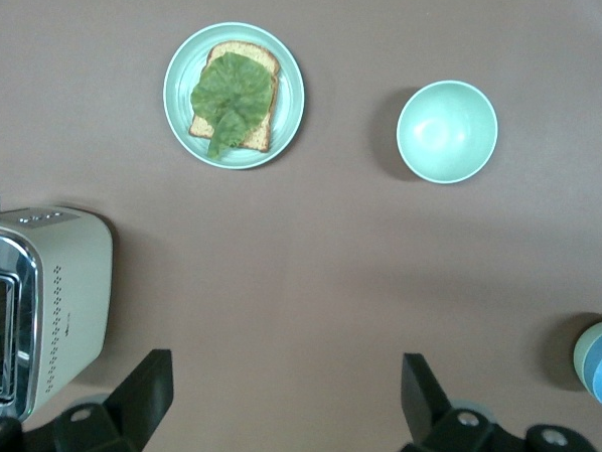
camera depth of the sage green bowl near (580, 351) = 0.567 metres
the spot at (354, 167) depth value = 0.580 metres
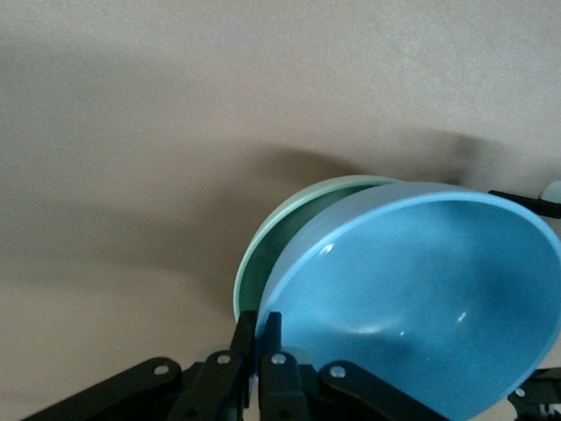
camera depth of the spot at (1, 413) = 0.266 metres
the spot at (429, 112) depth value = 0.208 metres
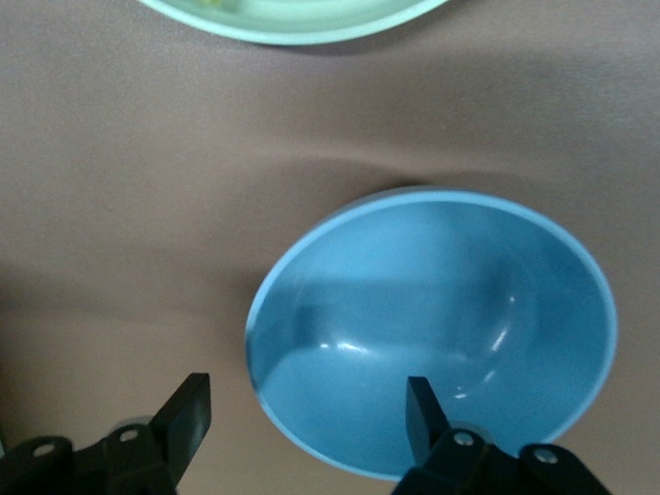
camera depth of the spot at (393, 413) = 0.192 metres
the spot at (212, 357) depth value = 0.223 metres
